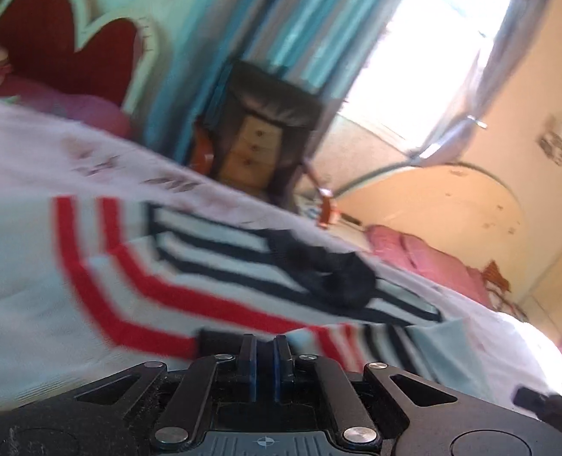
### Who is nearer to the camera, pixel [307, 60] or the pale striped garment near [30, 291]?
pale striped garment near [30, 291]

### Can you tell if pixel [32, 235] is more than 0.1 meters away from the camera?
Yep

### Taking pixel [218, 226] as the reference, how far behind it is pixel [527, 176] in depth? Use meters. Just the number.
1.40

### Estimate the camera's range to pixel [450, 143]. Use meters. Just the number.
1.54

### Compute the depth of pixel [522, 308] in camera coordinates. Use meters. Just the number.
2.33

